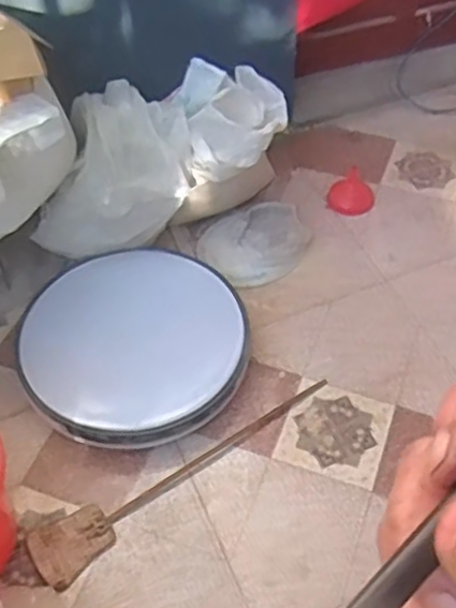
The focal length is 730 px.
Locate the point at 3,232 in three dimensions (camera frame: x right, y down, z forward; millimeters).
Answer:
(-471, -151, 1544)

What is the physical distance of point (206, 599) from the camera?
127.5 centimetres

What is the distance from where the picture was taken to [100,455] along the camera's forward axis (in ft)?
4.783

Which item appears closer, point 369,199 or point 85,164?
point 85,164

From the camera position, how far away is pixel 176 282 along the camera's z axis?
5.422 ft

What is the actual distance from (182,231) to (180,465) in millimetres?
679

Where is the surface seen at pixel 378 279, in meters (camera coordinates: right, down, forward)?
(0.363, -0.060, 1.745)

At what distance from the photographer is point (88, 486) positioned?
4.652 ft

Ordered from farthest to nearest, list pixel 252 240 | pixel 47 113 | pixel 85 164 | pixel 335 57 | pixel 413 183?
pixel 335 57, pixel 413 183, pixel 252 240, pixel 85 164, pixel 47 113

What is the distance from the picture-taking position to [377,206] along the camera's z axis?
1.908 meters

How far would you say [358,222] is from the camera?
73.67 inches

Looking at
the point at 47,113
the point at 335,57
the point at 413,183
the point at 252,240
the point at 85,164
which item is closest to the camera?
the point at 47,113

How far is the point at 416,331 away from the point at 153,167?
27.62 inches

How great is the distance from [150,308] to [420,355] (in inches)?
23.98

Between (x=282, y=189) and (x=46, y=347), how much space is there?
0.823 meters

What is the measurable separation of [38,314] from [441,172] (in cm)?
117.4

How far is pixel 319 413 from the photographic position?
1497mm

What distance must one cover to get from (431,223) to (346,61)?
0.745 metres

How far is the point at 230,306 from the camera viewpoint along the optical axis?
1603mm

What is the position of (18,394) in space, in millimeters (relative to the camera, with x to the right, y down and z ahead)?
(-432, 186, 1519)

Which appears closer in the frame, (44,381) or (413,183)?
(44,381)

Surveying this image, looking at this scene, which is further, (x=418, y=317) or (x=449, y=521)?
(x=418, y=317)

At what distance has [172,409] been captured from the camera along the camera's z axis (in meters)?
1.442
